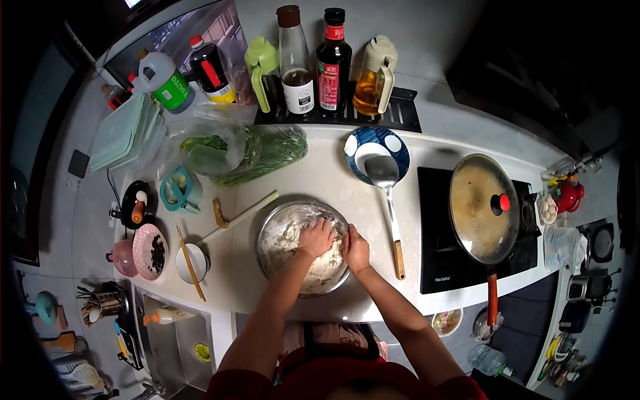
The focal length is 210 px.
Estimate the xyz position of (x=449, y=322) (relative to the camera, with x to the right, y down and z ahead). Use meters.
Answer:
(0.911, 0.849, 1.042)

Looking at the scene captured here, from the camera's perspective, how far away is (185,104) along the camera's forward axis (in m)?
0.551

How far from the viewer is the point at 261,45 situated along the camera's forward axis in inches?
11.37

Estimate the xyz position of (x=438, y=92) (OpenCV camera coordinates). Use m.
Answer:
(0.318, -0.294, 0.426)

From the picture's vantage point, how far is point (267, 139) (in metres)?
0.605

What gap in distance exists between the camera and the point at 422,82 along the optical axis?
0.404m

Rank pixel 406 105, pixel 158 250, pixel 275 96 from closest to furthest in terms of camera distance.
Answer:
pixel 275 96
pixel 406 105
pixel 158 250

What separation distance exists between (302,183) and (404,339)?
52.2cm

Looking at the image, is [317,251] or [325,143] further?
[325,143]

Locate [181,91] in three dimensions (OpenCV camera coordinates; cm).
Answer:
(-45.3, -36.1, 48.3)

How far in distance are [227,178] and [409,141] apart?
633 millimetres

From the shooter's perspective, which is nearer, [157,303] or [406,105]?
[406,105]

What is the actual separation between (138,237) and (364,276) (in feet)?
2.629

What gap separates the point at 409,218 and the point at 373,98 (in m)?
0.392

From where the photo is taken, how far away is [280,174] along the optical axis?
2.117 ft

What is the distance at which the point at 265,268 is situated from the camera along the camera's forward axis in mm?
527

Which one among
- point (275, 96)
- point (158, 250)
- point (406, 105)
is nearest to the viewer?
point (275, 96)

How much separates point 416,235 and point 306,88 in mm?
534

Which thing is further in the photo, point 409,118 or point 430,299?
point 430,299

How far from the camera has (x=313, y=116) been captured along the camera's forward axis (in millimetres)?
460

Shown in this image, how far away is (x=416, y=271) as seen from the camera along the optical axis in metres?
0.576

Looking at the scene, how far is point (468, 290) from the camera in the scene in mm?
558

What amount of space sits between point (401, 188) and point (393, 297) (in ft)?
1.232
